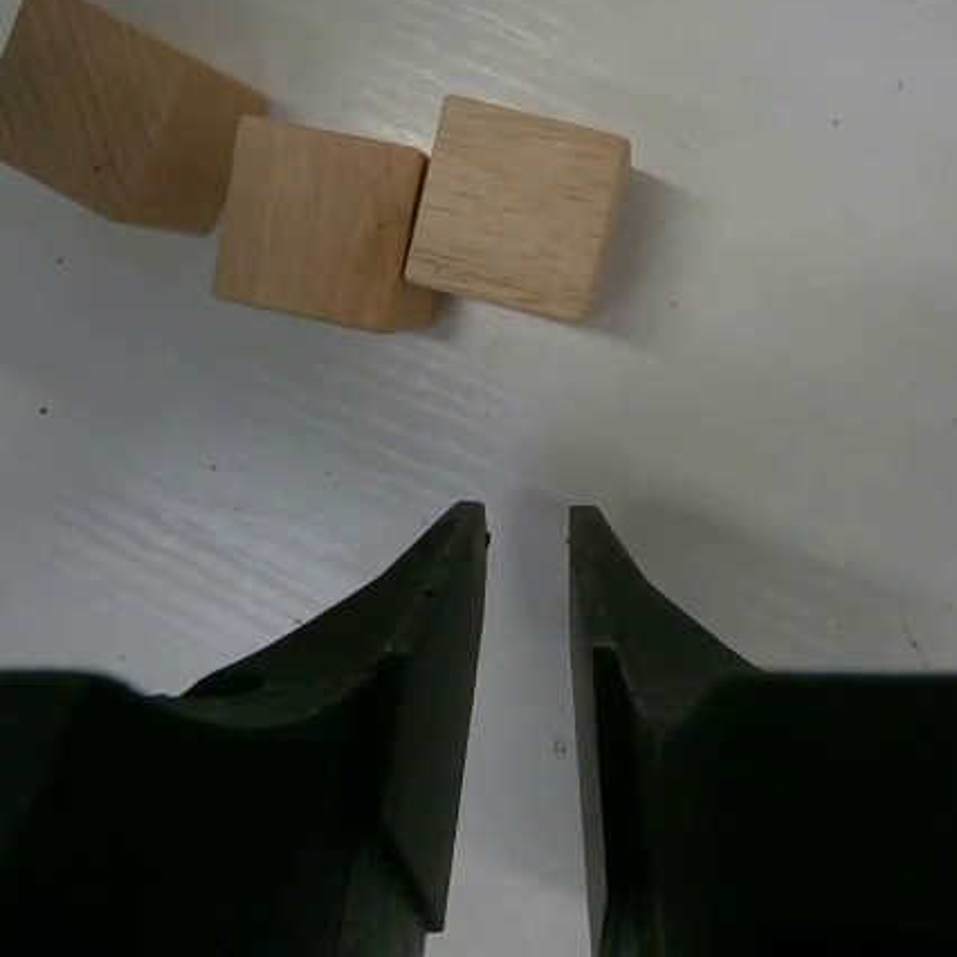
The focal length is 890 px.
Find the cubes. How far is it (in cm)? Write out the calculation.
Pixel: (320, 223)
Opposite edges: (316, 321), (354, 136)
Size in pixels = sqrt((354 - 316)**2 + (321 - 136)**2) = 189 px
Actual size ~ 2.9 cm
Distance = focal length * actual size / size in pixels = 890 * 2.9 / 189 = 13.7 cm
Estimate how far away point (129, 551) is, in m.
0.179
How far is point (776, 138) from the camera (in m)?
0.159
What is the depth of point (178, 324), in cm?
17.3
